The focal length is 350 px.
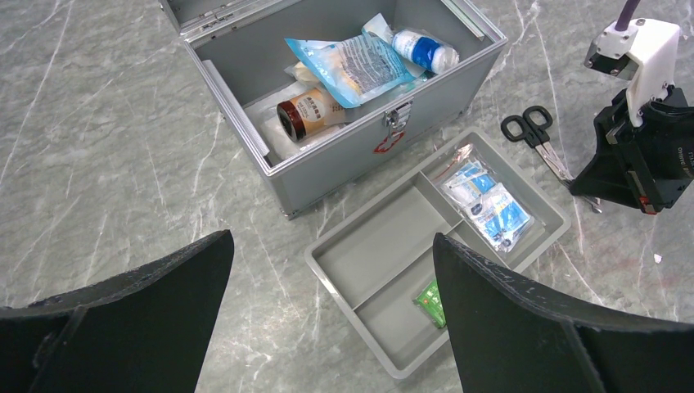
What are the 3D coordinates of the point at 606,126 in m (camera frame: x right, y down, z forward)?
(0.225, -0.062, 0.301)

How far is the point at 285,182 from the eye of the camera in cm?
29.6

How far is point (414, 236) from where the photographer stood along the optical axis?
0.376m

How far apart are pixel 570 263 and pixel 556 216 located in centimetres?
5.8

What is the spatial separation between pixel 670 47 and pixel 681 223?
227 millimetres

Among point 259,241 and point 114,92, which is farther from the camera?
point 114,92

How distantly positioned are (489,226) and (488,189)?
0.134 feet

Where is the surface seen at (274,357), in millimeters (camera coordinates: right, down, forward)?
(-68, 151, 334)

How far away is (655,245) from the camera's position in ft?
1.245

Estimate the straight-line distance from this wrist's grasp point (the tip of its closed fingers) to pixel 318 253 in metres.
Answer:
0.211

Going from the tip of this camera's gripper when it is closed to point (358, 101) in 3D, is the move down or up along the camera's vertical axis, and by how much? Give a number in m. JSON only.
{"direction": "up", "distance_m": 0.115}

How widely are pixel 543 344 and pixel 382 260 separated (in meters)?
0.303

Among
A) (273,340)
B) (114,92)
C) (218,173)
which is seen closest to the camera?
(273,340)

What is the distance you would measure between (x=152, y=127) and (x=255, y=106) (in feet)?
0.410

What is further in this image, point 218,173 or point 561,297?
point 218,173

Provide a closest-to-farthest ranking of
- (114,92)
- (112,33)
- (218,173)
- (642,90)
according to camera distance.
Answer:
(642,90)
(218,173)
(114,92)
(112,33)

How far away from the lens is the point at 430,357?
1.108ft

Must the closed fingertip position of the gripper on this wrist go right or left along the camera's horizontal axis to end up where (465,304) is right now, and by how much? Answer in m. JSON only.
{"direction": "right", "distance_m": 0.043}

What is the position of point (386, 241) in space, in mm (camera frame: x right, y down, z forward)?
(43, 45, 374)

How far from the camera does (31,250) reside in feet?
1.193

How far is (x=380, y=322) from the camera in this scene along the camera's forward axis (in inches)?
13.60

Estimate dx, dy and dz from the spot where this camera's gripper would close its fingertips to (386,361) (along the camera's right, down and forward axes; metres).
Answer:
(0.041, 0.124, 0.156)

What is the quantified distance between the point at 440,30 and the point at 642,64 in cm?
18.7

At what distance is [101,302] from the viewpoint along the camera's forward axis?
0.241 feet

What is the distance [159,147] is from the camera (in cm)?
40.8

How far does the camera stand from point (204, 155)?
15.96 inches

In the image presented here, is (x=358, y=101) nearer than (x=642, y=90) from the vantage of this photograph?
No
